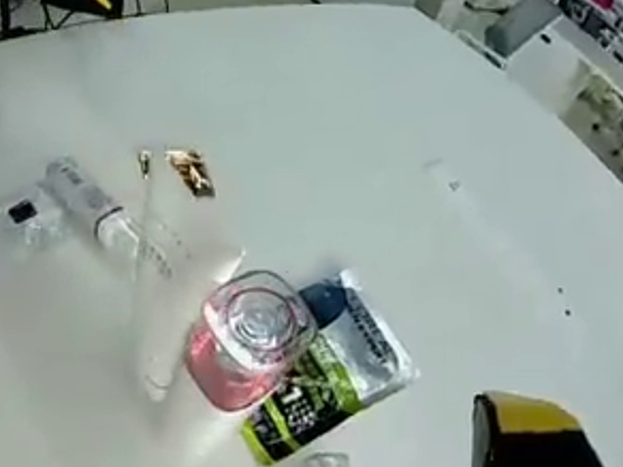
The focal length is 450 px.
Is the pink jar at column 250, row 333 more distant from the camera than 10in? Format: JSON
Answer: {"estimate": false}
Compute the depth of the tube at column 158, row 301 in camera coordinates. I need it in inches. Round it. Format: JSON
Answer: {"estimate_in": 8}
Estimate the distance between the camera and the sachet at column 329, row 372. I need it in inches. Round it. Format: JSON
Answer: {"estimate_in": 13}
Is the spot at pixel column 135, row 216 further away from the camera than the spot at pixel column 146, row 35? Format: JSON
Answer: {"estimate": false}
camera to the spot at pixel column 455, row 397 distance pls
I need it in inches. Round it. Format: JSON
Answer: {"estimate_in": 14}
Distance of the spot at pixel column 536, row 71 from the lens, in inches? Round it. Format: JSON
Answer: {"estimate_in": 78}
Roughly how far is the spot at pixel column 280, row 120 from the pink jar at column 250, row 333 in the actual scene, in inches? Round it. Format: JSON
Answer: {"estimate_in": 16}
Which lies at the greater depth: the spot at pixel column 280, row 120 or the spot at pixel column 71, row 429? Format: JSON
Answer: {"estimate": "spot at pixel column 280, row 120"}
